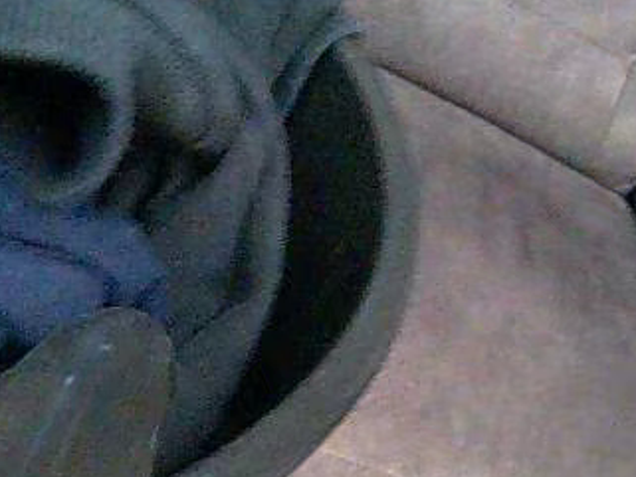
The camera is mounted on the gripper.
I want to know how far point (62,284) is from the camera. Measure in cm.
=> Its depth is about 13.3 centimetres.
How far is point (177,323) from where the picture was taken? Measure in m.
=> Depth: 0.186 metres.
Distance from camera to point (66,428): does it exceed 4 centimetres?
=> Yep.
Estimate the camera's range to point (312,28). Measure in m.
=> Estimated at 0.241 metres.
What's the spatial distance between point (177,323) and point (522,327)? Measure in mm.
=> That's roughly 546 millimetres.
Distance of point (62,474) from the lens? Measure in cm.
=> 6.4 centimetres.
